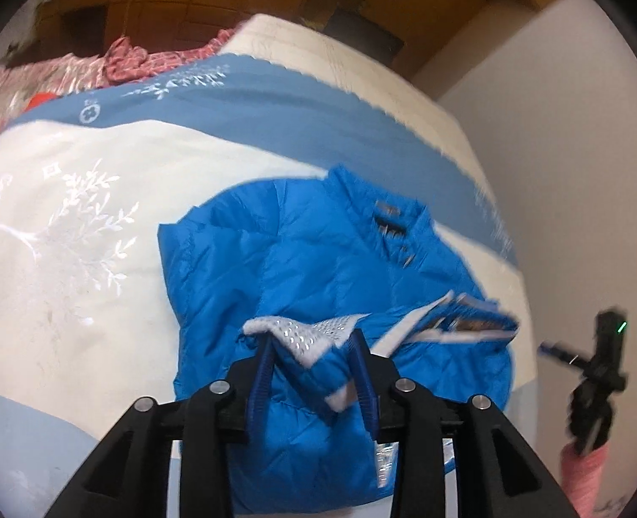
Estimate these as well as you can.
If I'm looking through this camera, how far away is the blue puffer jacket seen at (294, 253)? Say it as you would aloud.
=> Two hundred twenty-nine millimetres.
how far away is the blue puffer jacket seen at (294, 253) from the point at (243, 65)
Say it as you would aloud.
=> Four hundred millimetres.
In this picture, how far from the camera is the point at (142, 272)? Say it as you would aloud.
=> One hundred ninety millimetres.
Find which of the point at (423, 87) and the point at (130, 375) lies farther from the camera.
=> The point at (423, 87).
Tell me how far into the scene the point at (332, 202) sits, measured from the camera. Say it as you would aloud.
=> Two hundred ninety-four millimetres.
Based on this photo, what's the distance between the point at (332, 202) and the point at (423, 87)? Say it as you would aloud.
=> Two thousand four hundred forty millimetres.
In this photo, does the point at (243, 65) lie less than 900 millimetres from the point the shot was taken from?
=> Yes.
